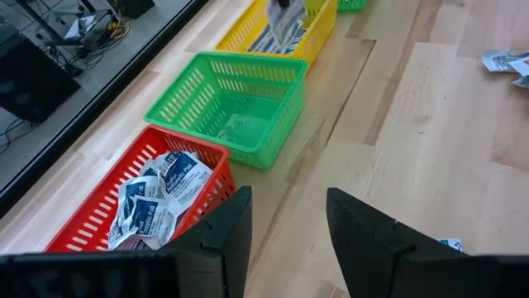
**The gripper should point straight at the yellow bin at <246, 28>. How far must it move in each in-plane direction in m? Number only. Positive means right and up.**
(-0.038, 0.088)

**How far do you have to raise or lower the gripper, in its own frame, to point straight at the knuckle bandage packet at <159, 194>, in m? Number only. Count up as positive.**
-0.059

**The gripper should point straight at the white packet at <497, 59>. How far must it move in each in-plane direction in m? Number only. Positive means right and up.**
(0.215, 0.052)

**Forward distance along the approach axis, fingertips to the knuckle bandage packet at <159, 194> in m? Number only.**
0.108

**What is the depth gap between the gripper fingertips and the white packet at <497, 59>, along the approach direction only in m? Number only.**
0.180

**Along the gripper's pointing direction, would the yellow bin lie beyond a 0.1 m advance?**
yes

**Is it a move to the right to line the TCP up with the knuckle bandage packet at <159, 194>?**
no

